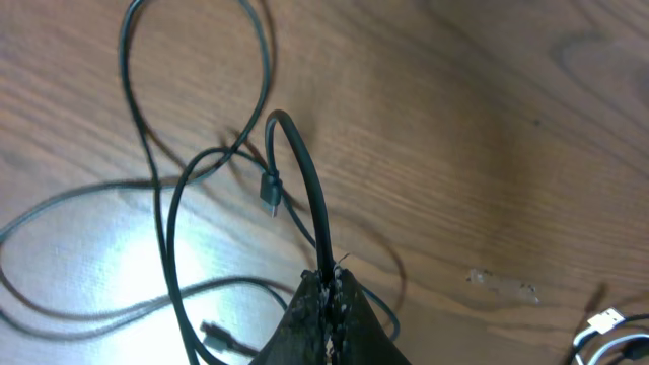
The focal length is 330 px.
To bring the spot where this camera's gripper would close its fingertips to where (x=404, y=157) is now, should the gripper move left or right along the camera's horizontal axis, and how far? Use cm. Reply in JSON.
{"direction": "right", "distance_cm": 7.1}

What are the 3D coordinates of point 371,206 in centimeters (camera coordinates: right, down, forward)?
(4.3, 2.2, 28.4)

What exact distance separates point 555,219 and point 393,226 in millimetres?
159

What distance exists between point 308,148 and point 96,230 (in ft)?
0.590

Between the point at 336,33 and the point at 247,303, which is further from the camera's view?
the point at 247,303

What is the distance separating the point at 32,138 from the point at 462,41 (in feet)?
1.134

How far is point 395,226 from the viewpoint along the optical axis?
290mm

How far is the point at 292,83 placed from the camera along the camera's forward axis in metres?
0.261

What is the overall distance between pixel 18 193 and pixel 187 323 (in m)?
0.163

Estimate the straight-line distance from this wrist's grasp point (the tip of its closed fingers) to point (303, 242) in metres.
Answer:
0.187

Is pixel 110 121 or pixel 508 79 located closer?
pixel 110 121

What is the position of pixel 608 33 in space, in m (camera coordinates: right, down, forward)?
(0.255, -0.131, 0.290)

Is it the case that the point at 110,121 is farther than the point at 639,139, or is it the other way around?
the point at 639,139

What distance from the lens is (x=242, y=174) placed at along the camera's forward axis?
266mm

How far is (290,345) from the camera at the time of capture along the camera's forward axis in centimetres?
6.1

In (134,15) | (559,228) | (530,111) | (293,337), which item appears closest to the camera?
(293,337)

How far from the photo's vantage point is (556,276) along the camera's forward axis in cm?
31.8

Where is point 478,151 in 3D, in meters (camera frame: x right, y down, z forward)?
(0.138, -0.026, 0.290)

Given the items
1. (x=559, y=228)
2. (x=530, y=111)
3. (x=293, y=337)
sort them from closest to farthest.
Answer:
(x=293, y=337) < (x=530, y=111) < (x=559, y=228)

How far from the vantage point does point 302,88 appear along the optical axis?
0.862 ft

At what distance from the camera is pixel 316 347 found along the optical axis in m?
0.064

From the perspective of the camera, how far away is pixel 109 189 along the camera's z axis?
254 millimetres

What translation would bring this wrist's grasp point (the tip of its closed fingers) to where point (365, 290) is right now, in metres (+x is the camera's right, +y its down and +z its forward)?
(0.039, 0.063, 0.198)

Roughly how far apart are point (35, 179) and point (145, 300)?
12.4 cm

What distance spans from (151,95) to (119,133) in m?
0.038

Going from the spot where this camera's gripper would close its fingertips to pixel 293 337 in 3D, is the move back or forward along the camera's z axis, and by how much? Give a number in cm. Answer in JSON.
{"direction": "back", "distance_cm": 3.1}

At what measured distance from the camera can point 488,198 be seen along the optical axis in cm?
29.7
